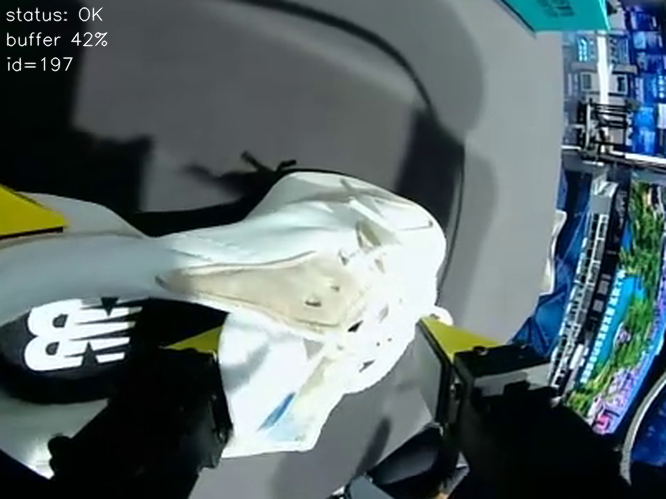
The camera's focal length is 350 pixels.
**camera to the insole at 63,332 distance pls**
Approximately 10.4 cm

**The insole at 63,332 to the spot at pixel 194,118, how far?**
Approximately 11.8 cm

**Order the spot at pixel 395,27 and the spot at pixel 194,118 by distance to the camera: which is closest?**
The spot at pixel 194,118

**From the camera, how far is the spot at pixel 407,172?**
Approximately 27.9 cm

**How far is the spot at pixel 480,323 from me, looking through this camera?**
Approximately 49.2 cm

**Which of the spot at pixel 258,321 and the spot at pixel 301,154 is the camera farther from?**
The spot at pixel 301,154

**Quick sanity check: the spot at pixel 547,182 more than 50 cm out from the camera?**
Yes

